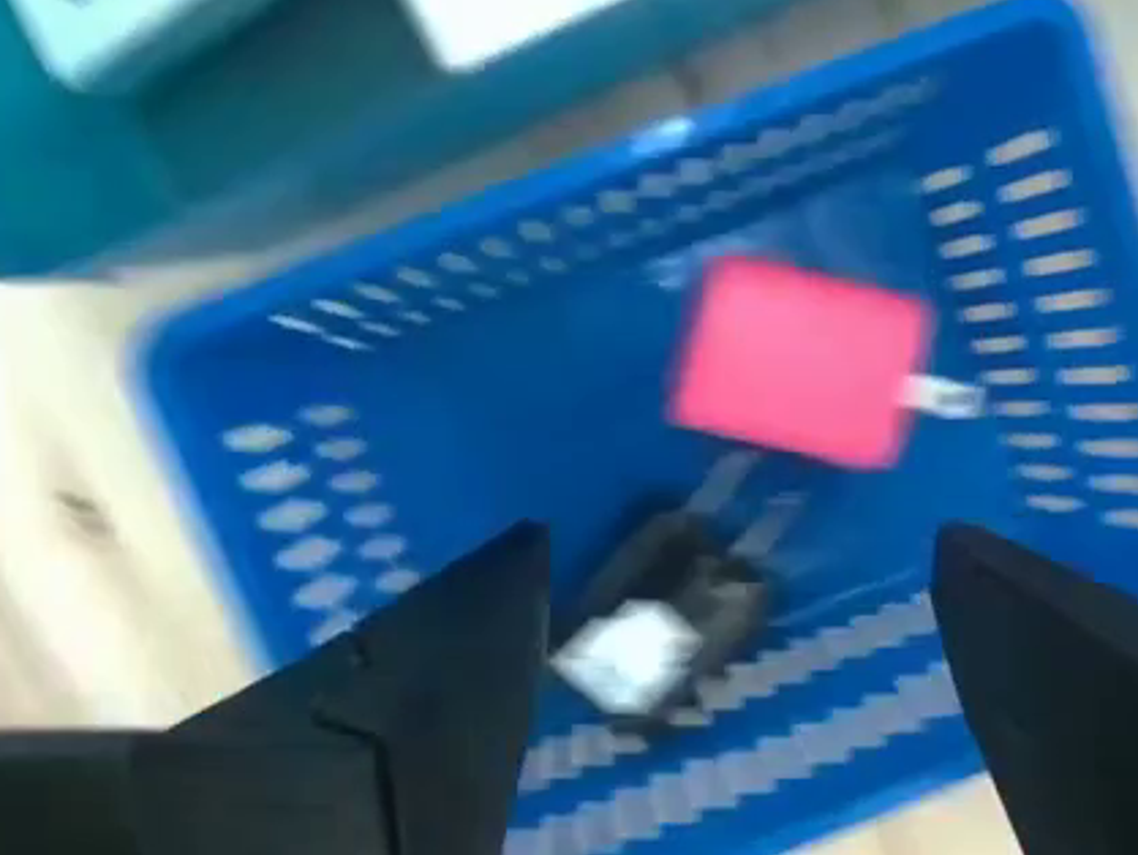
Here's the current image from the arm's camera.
> Is the strip of image to the left of the pink block at pixel (807, 341) wider than the strip to its right?
Yes.
> If someone blew on the pink block at pixel (807, 341) from the side facing away from the middle of the photo, which way would it drift in the image, right or left?
Left.
